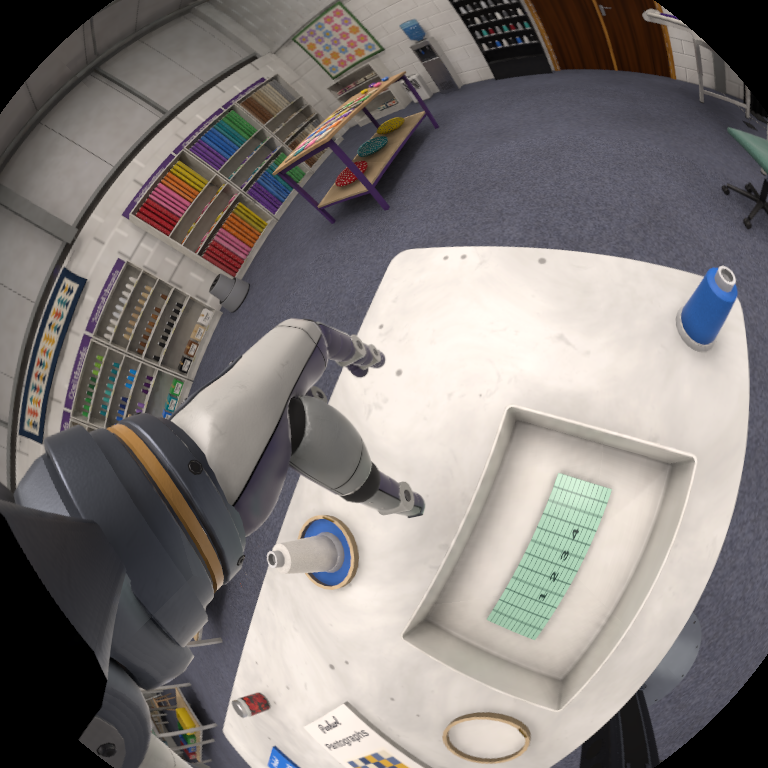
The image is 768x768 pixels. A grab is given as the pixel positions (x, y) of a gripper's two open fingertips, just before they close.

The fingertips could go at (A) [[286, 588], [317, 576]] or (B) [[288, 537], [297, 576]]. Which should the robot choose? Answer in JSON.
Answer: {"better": "B", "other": "misses"}

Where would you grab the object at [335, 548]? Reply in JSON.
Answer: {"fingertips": [[286, 529], [295, 584]]}

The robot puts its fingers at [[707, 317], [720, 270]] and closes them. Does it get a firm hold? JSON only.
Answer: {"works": true}

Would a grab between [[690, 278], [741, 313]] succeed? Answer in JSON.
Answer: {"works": true}

